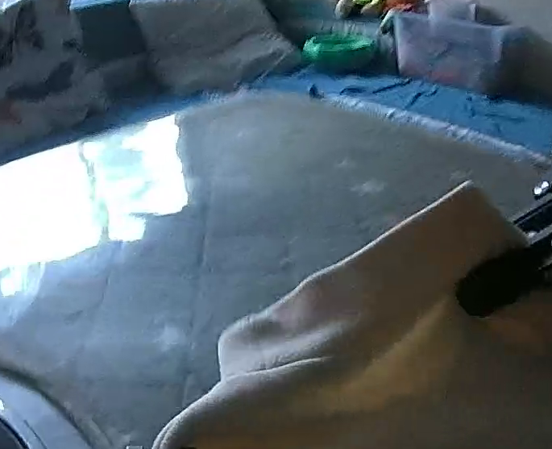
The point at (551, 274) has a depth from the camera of 20.3 cm.
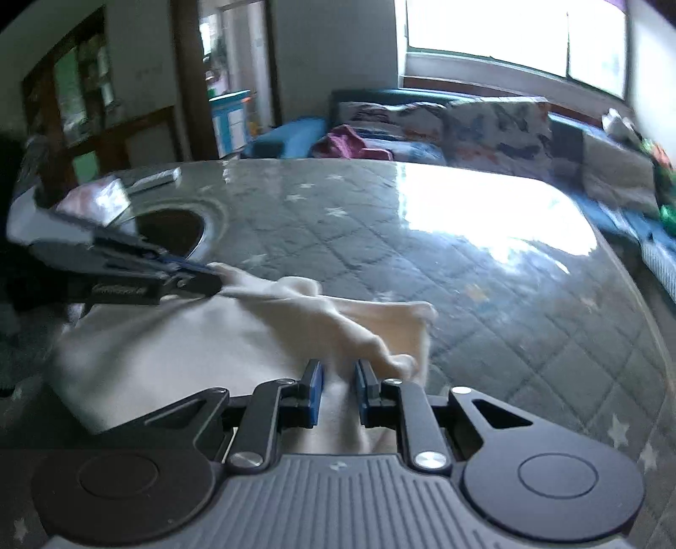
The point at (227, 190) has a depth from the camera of 44.8 cm.
